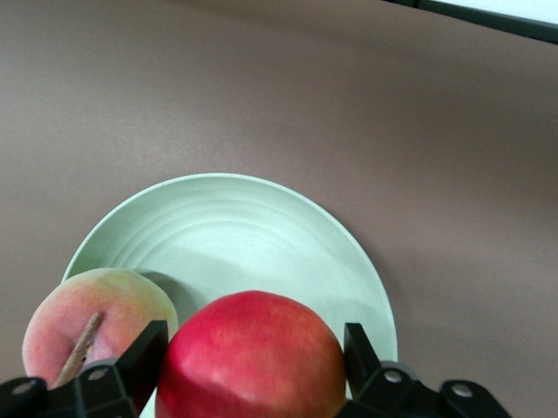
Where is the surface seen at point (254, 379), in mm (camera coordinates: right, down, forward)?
(-9, 58, 116)

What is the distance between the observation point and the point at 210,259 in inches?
9.45

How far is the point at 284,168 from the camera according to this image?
0.24 meters

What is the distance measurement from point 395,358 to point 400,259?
0.209ft

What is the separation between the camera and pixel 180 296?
0.24m

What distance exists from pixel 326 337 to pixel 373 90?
175 mm

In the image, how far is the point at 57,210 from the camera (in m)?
0.26

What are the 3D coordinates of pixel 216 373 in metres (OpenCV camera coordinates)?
(-0.023, 0.057, 0.118)

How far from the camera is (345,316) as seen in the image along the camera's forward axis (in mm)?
226

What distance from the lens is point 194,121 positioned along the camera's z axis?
24.9 cm

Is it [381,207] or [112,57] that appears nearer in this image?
[381,207]

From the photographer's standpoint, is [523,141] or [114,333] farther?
[523,141]

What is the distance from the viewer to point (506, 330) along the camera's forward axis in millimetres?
222

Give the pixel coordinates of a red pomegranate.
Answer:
(248, 374)

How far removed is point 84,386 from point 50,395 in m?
0.01

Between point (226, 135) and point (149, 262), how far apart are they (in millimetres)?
107

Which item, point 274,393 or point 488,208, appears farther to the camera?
point 488,208

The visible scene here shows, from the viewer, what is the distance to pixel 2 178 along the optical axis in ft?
0.86
